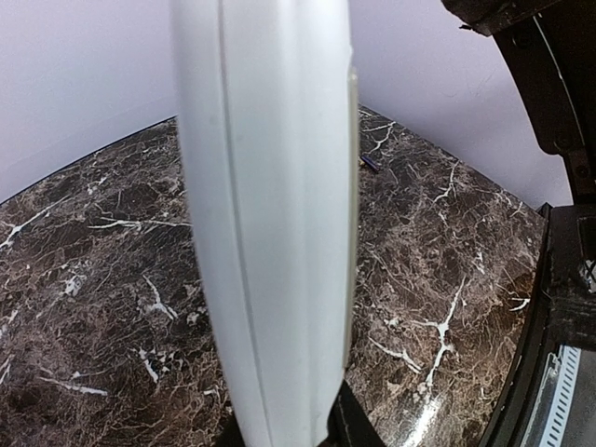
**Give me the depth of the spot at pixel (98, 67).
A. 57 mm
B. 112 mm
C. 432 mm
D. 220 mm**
C.

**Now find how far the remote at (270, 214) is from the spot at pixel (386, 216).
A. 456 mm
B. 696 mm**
A.

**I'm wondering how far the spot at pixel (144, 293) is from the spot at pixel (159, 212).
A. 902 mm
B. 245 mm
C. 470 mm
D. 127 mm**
D.

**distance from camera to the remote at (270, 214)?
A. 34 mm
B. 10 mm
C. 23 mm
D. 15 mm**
A.

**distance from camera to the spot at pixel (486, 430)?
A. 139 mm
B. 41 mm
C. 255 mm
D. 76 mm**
C.

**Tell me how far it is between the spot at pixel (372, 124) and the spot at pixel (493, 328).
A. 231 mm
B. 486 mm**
B.

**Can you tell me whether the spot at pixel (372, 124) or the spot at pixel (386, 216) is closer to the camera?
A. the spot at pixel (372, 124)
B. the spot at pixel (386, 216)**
B.

